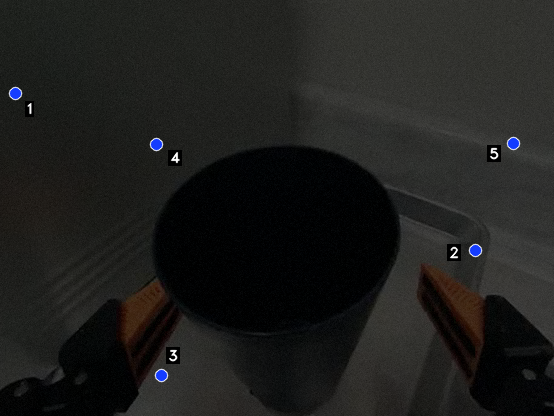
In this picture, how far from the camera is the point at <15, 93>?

Looks like 14 centimeters.

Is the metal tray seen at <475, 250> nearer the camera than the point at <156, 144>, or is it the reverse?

It's the point at <156, 144>.

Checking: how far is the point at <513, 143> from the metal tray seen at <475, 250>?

Best guess: 11 centimeters.

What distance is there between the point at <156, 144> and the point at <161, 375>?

roughly 17 centimeters

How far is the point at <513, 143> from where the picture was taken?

Somewhere near 26 centimeters.

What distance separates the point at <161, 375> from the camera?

Roughly 23 centimeters.

